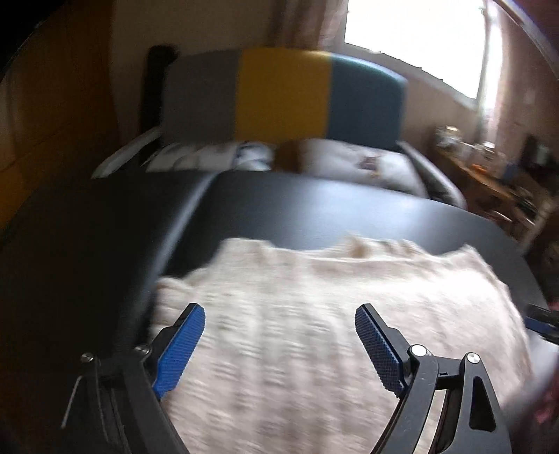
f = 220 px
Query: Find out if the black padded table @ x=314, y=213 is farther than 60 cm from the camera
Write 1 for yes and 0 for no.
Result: 0
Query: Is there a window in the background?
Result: Yes, there is a bright window in the background.
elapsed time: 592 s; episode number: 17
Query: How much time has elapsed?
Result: The elapsed time is 592 s.
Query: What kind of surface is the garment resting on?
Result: It is resting on a smooth black surface.
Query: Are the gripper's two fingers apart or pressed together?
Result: The two fingers are apart.
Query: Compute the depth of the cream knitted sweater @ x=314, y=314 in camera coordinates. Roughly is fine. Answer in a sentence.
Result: Its depth is about 19 cm.
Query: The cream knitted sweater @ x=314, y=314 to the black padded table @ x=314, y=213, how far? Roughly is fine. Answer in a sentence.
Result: I'd say 19 cm.
